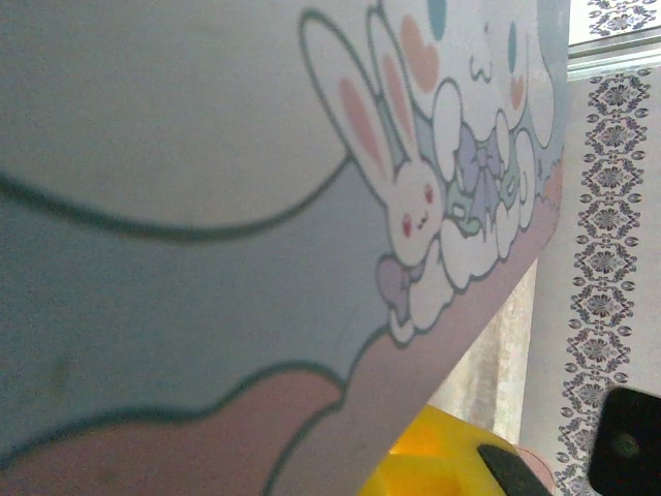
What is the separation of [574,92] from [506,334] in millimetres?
422

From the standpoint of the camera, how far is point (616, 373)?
520 mm

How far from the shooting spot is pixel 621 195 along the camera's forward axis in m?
0.550

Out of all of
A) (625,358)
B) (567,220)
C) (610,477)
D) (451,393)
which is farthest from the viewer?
(567,220)

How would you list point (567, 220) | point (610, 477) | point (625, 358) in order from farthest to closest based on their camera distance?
point (567, 220) → point (625, 358) → point (610, 477)

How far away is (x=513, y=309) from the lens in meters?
0.428

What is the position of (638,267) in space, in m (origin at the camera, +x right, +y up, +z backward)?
(0.412, -0.020, -0.525)

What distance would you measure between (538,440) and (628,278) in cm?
25.0

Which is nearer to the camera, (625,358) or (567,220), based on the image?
(625,358)

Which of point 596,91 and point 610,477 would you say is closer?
point 610,477

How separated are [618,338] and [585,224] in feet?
0.519

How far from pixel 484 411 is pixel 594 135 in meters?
0.453

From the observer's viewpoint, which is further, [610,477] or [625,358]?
[625,358]

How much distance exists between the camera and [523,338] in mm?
480

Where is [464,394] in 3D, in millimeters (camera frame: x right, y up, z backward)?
(107, -109, -308)

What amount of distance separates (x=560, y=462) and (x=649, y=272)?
0.907 feet

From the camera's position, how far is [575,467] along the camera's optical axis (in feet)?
1.731

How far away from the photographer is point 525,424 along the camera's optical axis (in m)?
0.568

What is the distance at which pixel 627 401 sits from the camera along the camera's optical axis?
0.149 metres

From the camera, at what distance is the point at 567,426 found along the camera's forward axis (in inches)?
21.26

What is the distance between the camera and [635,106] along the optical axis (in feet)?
1.828

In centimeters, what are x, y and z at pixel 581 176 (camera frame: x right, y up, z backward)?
(37.3, 10.9, -58.1)

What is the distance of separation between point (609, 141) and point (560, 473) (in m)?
0.463
